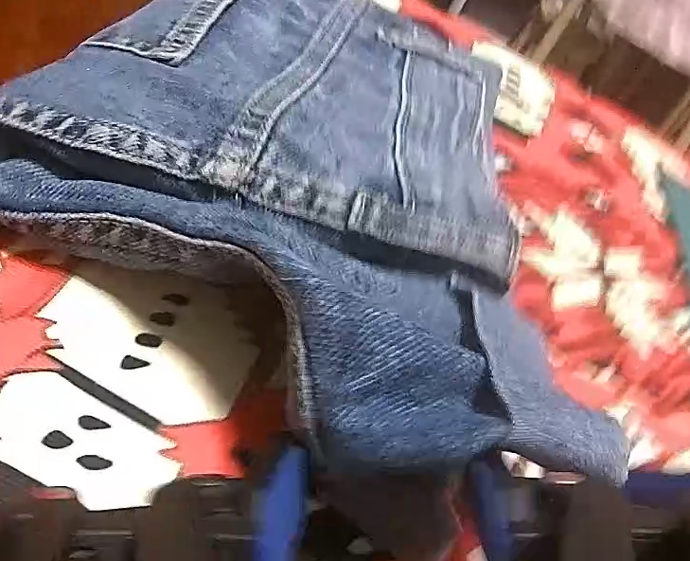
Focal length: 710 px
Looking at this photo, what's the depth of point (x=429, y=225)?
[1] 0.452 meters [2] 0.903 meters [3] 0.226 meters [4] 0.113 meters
[3] 0.226 meters
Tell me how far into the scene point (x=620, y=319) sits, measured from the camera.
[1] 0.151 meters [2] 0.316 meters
[2] 0.316 meters
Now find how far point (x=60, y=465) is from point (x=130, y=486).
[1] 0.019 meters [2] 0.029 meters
[1] 0.019 meters
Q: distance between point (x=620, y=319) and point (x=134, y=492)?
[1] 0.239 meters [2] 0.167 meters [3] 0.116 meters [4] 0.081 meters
[1] 0.239 meters
